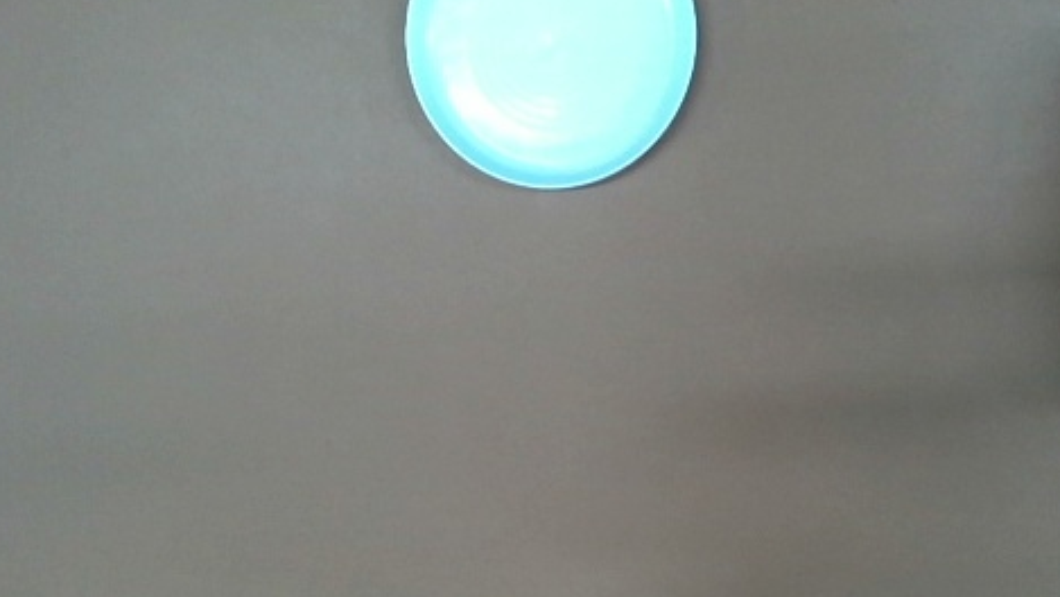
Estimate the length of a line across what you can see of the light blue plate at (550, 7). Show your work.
Physical size ≈ 18.5 cm
Opposite edges: (405, 36), (694, 36)
Size in the image = 694 − 405 = 289 px
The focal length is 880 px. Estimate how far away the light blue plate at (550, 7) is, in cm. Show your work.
Depth = focal length × physical size ÷ size in the image = 880 × 18.5 ÷ 289 = 56.3 cm
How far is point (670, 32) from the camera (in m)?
0.554
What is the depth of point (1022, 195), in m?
0.570
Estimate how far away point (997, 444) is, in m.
0.604
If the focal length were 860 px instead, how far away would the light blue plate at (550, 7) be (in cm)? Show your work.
Depth = focal length × physical size ÷ size in the image = 860 × 18.5 ÷ 289 = 55.1 cm
